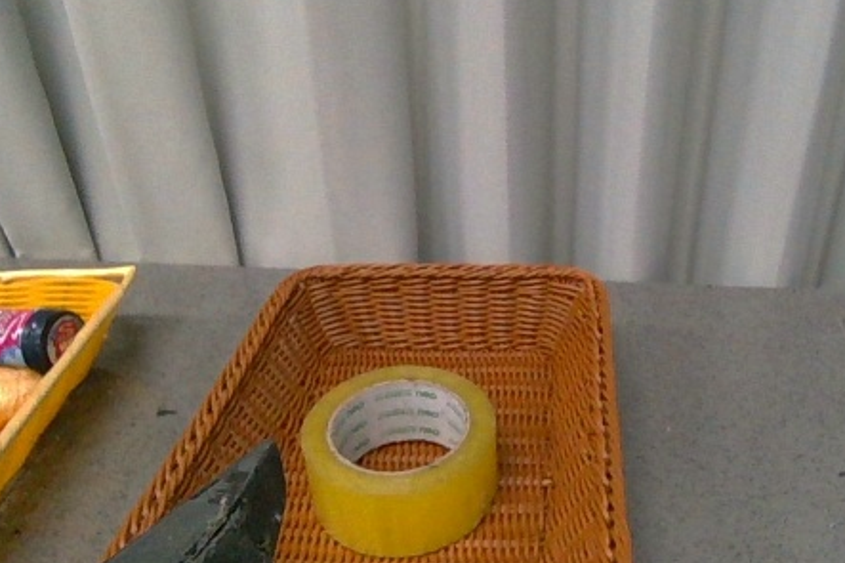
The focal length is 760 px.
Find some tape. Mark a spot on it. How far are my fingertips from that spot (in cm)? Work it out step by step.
Where the fingertips would meet: pixel (579, 460), depth ~ 10.0 cm
Tape: pixel (386, 514), depth ~ 39.6 cm
Forward = object depth - fingertip depth = 39.6 - 10.0 = 29.6 cm
Right of the fingertips ~ -7.8 cm
Down from the fingertips ~ 9.5 cm
Total distance = sqrt(forward**2 + right**2 + down**2) = sqrt(29.6**2 + (-7.8)**2 + 9.5**2) = 32.1 cm
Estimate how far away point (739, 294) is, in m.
0.70
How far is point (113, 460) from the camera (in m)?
0.50
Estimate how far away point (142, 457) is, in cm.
50.7
